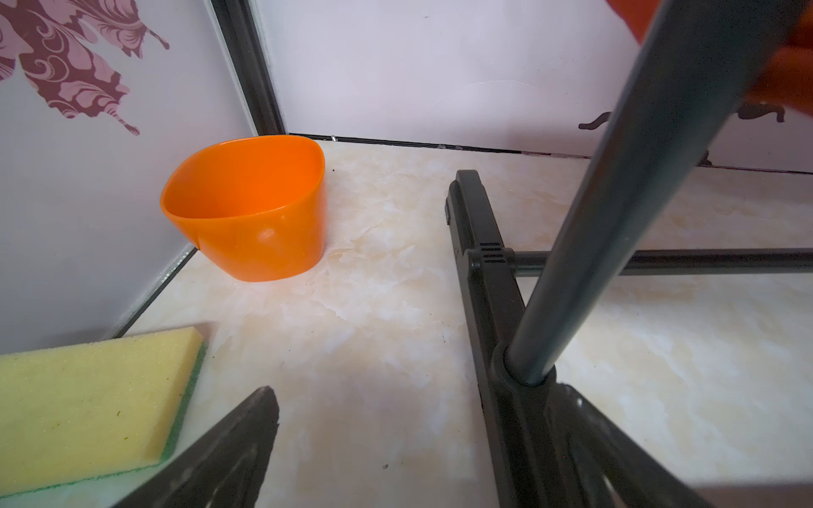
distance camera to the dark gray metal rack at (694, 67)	5.7 centimetres
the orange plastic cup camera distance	21.6 centimetres
